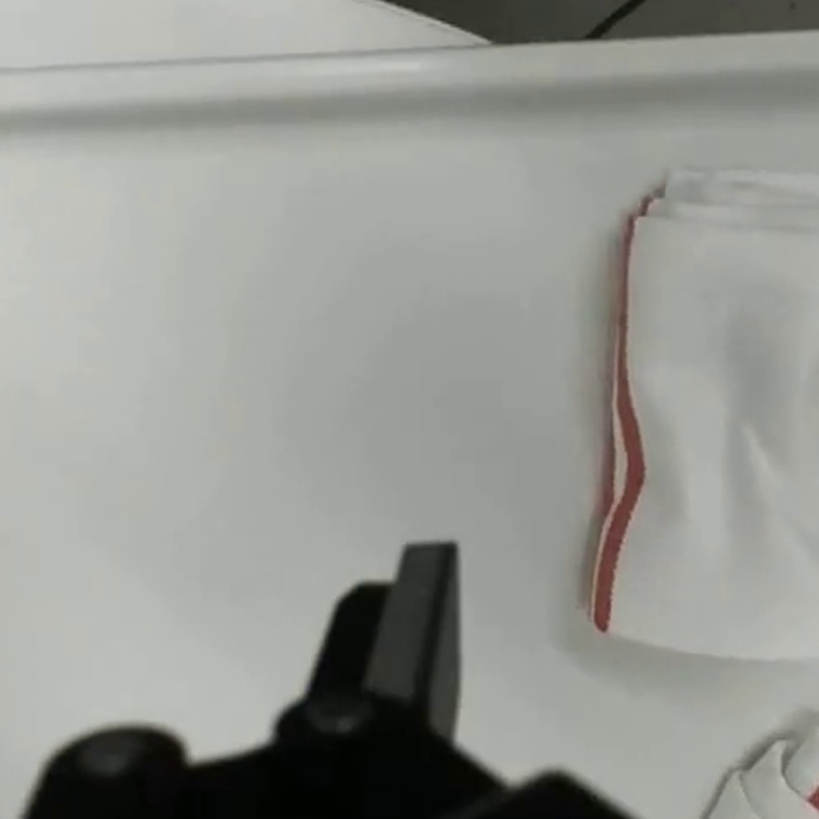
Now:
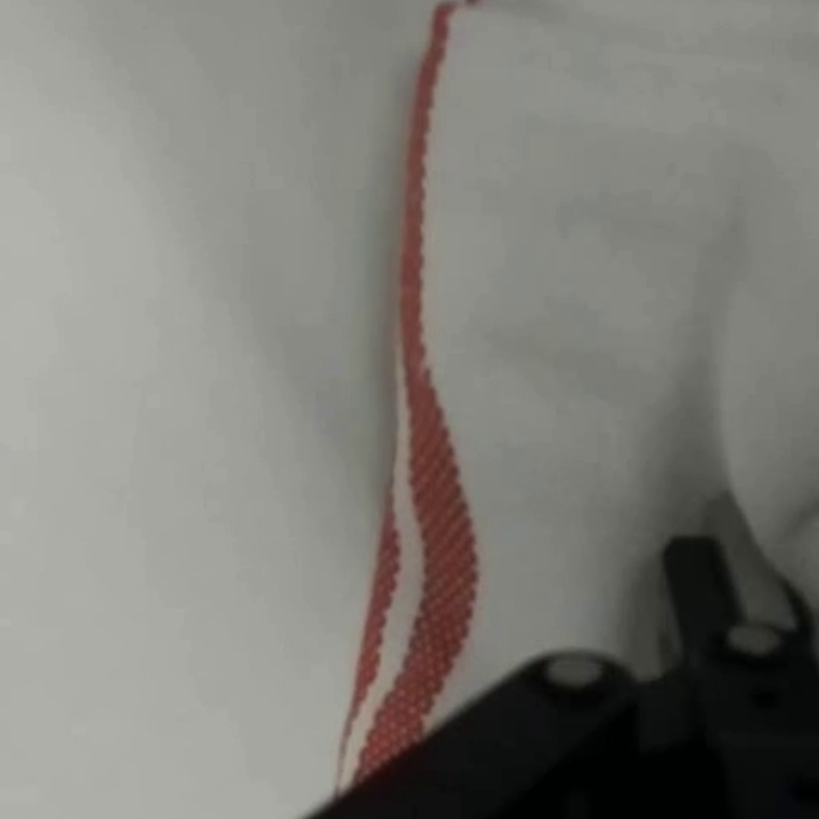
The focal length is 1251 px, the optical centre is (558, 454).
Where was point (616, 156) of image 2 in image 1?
[711, 278]
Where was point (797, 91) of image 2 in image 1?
[776, 245]
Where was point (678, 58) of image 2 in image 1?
[725, 236]
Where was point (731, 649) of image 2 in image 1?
on the gripper
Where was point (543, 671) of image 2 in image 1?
on the gripper
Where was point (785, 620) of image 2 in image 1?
on the gripper
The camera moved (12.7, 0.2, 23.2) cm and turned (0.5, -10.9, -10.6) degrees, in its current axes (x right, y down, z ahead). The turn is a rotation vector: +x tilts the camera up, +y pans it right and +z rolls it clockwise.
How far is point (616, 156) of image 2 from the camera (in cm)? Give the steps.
Same point in image 1: (711, 278)
Lens distortion: small
Without the rotation = (711, 278) rotated by (-0.5, 10.9, 10.6) degrees = (990, 337)
Parallax in x = 990 − 616 = 374 px
Pixels from centre = 990 − 558 = 432 px
Depth = (focal length × move right − pixels from centre × move ahead) ÷ parallax = (1251 × 12.7 − 432 × 23.2) ÷ 374 = (15887.7 − 10022.4) ÷ 374 = 5865.3 ÷ 374 = 15.7 cm
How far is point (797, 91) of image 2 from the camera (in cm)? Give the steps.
Same point in image 1: (776, 245)
Lens distortion: small
Without the rotation = (776, 245) rotated by (-0.5, 10.9, 10.6) degrees = (1068, 314)
Parallax in x = 1068 − 797 = 271 px
Pixels from centre = 1068 − 558 = 510 px
Depth = (focal length × move right − pixels from centre × move ahead) ÷ parallax = (1251 × 12.7 − 510 × 23.2) ÷ 271 = (15887.7 − 11832) ÷ 271 = 4055.7 ÷ 271 = 15.0 cm
